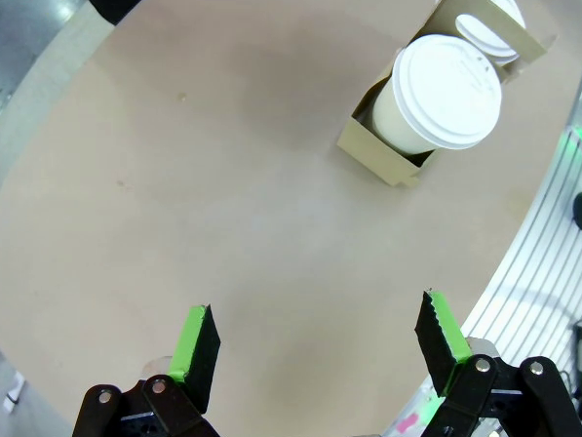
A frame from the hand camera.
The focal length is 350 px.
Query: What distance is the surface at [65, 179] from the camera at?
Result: It's 39.1 cm away.
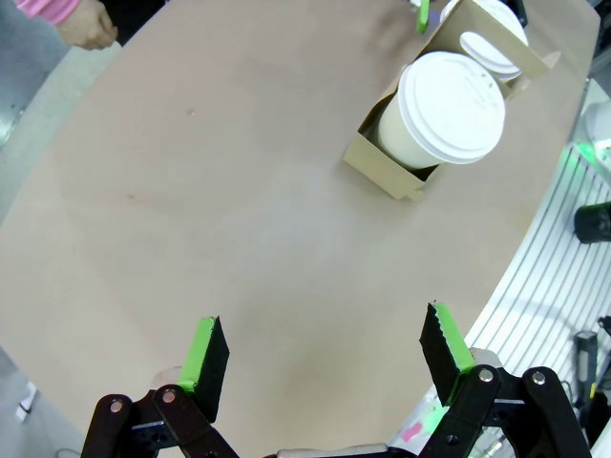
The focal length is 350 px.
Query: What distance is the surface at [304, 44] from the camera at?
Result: It's 40.9 cm away.
